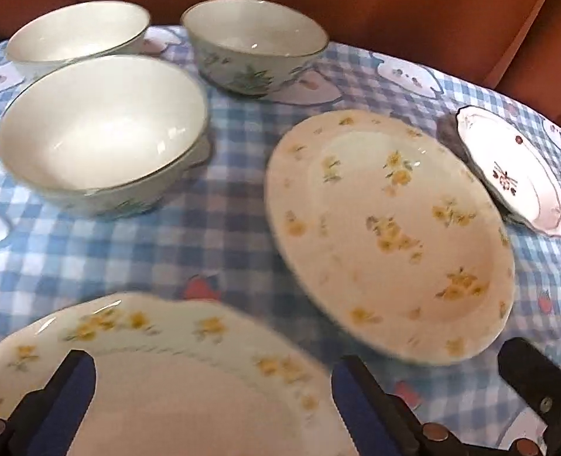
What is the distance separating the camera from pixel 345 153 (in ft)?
0.909

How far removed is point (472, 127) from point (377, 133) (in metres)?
0.170

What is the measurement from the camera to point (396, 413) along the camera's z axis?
0.078 meters

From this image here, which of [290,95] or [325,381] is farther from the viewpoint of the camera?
[290,95]

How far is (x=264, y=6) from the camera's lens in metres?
0.315

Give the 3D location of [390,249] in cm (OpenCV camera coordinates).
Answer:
(8.1, 1.4, 25.5)

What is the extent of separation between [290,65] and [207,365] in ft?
0.735

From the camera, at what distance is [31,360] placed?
135mm

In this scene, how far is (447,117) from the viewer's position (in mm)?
405

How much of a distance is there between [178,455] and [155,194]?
0.139 m

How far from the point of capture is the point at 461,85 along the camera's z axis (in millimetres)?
449

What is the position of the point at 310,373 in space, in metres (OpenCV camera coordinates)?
(0.016, 0.069, 0.163)

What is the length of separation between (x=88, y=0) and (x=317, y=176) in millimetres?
358

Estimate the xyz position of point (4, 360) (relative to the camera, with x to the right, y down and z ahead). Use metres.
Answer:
(-0.129, 0.062, 0.126)

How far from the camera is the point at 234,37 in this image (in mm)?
317

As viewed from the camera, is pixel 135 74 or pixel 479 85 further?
pixel 479 85

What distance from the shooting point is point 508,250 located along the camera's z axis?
0.254m

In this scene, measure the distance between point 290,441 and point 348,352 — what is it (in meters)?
0.070

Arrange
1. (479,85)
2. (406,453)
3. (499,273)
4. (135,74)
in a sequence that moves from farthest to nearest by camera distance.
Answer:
(479,85), (499,273), (135,74), (406,453)

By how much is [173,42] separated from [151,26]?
56 millimetres

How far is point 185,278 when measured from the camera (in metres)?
0.213

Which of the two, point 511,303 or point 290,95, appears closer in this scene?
point 511,303

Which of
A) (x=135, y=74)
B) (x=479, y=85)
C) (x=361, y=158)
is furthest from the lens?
(x=479, y=85)
